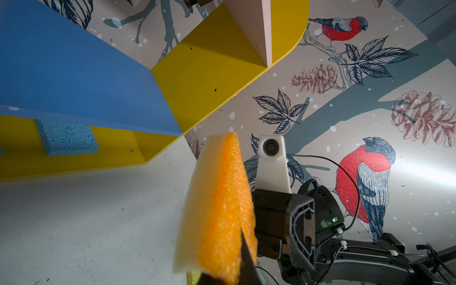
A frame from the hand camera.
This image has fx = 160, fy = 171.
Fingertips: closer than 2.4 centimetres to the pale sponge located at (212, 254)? no
